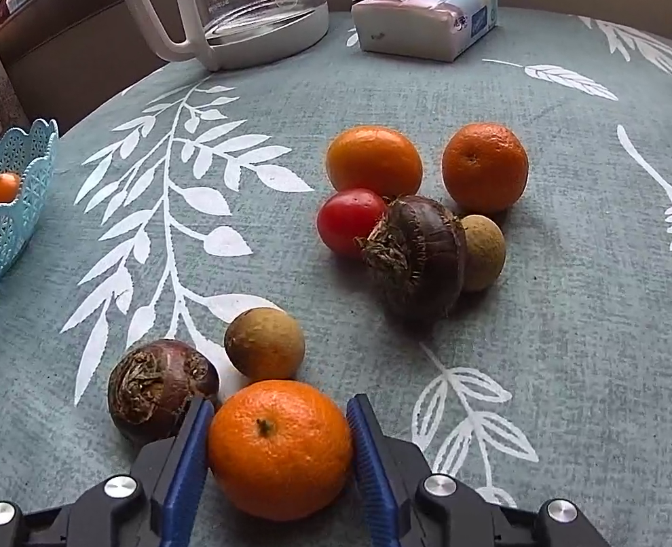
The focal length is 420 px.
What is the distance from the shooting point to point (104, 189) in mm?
255

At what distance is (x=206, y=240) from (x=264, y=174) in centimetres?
5.3

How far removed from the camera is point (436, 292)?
12.5 centimetres

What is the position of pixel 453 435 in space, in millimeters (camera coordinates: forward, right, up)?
(116, 37, -48)

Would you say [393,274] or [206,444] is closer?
[206,444]

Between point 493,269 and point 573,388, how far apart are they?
0.050m

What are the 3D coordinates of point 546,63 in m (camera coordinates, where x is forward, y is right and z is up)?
(0.272, 0.172, 0.166)

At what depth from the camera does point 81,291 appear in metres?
0.191

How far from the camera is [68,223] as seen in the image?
239mm

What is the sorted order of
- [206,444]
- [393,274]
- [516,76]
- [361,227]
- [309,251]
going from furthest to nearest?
[516,76] > [309,251] > [361,227] > [393,274] > [206,444]

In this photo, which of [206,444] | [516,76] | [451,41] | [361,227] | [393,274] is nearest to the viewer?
[206,444]

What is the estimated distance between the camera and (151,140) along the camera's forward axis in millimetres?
287

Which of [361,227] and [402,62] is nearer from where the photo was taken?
[361,227]

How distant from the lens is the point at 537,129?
8.25 inches

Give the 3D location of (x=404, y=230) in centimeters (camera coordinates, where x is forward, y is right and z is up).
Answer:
(13.1, 2.2, 1.4)

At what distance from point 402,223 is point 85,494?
0.376 feet

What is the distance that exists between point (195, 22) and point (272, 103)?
16.6 cm

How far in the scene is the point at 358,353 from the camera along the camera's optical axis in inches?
5.60

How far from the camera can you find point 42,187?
0.216 m

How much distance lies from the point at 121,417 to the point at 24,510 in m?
0.066

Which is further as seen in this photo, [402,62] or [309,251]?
[402,62]

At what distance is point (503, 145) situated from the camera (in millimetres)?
156

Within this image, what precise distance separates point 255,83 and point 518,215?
0.243m
